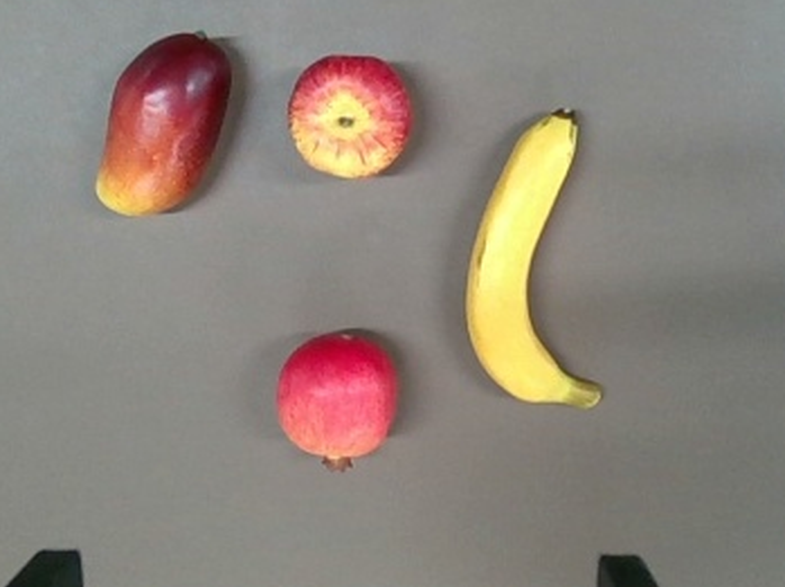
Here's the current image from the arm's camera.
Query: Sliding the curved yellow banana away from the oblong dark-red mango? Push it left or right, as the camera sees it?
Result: right
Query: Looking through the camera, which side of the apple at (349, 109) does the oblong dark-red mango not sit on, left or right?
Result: right
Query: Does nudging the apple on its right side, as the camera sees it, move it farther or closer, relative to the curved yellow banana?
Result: farther
